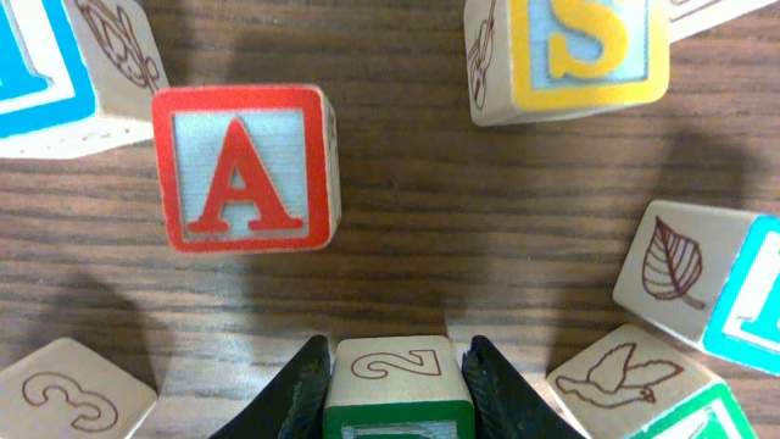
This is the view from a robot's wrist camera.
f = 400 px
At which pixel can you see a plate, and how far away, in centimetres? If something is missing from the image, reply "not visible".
not visible

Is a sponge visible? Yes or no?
no

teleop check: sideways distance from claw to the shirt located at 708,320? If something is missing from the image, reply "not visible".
not visible

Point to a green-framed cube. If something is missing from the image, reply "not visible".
396,378

